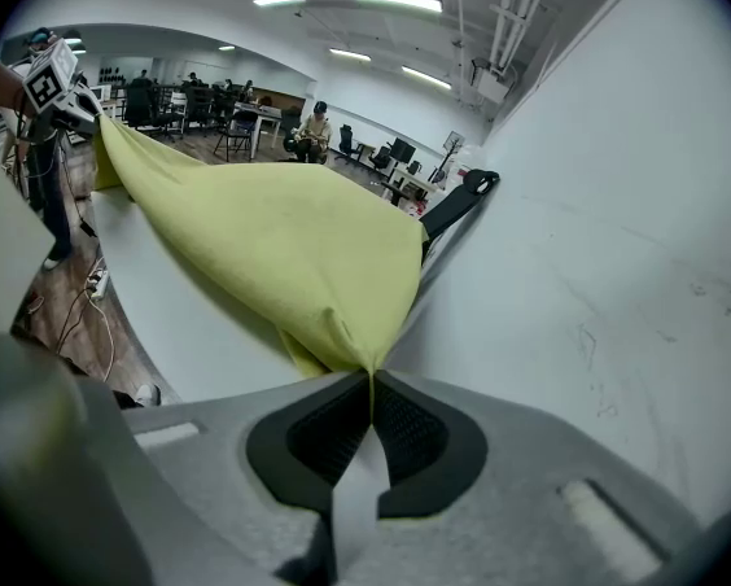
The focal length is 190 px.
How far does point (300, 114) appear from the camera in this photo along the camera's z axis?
96.44 inches

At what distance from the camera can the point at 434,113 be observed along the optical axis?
3910 millimetres

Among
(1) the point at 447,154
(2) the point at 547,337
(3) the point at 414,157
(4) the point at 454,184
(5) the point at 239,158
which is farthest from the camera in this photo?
(3) the point at 414,157

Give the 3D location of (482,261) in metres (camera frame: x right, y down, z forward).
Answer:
(0.373, -0.096, 0.553)

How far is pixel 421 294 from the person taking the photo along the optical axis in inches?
46.52

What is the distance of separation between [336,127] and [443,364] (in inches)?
289.05

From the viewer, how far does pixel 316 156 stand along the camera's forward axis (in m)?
2.822

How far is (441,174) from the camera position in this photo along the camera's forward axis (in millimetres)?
3398

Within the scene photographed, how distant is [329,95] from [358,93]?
1032 millimetres

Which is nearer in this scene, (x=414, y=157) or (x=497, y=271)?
(x=497, y=271)

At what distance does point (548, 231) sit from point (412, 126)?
20.455 feet

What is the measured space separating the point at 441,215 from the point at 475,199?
10.25 inches

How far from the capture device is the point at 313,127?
2362 millimetres

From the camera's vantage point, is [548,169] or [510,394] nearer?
[510,394]

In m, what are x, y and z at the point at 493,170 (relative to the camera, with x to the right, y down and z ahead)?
(0.930, -0.883, 1.089)

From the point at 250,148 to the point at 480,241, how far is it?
3675 millimetres

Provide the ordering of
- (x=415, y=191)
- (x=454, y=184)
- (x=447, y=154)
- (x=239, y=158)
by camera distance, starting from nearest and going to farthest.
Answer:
1. (x=454, y=184)
2. (x=239, y=158)
3. (x=447, y=154)
4. (x=415, y=191)

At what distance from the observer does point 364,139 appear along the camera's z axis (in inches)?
199.17

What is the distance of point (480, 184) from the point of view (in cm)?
83.3

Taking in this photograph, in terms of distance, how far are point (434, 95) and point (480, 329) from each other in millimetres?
6549

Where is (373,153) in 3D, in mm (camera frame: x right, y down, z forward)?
(214, -4330, 5192)

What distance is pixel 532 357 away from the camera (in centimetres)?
20.5

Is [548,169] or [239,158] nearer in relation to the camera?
[548,169]
